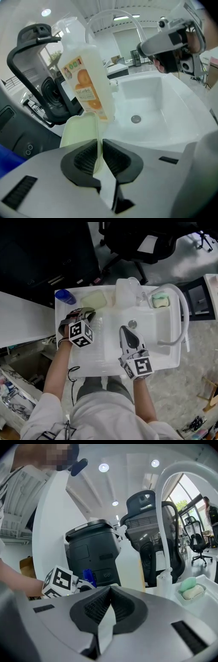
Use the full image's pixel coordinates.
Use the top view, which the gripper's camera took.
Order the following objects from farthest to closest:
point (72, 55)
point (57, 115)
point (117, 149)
point (57, 115) → point (72, 55) → point (117, 149)

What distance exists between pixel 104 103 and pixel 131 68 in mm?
4770

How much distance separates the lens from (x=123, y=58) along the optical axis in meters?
3.575

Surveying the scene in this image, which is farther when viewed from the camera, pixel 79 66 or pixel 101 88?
pixel 101 88

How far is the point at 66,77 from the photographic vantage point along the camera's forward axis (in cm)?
12.9

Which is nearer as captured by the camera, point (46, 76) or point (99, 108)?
point (99, 108)

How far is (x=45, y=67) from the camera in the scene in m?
0.272

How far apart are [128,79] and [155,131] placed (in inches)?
13.66

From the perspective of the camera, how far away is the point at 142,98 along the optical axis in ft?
1.473

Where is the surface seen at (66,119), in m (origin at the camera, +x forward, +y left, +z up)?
(0.471, 0.357, -0.095)

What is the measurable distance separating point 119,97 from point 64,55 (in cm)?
42.8

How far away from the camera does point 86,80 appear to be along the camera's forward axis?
0.131 metres

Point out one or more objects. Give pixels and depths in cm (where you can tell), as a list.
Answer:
- orange label [86,85]: 13.6 cm
- sponge [79,130]

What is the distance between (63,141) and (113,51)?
5.178 m

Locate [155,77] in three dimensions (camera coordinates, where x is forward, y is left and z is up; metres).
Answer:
(0.349, -0.297, 0.191)

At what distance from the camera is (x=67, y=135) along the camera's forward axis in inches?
5.06

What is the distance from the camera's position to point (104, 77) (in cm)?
15.7

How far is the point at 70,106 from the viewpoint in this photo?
1.497ft
